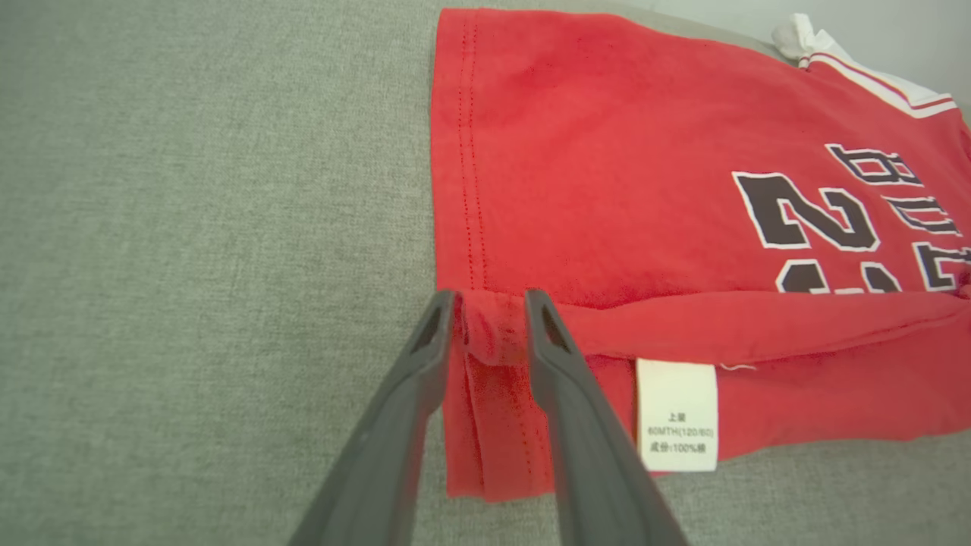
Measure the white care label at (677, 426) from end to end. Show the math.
True size ≈ 3.0 cm
Opposite edges: (677, 362), (677, 472)
Apparent size = 472 - 362 = 110 px
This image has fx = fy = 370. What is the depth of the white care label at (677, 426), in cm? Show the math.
Depth = focal length * true size / apparent size = 370 * 3.0 / 110 = 10.1 cm
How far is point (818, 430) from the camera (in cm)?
11.9
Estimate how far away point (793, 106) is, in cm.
19.5
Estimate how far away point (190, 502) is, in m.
0.09
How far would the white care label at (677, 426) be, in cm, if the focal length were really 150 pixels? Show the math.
Depth = focal length * true size / apparent size = 150 * 3.0 / 110 = 4.1 cm
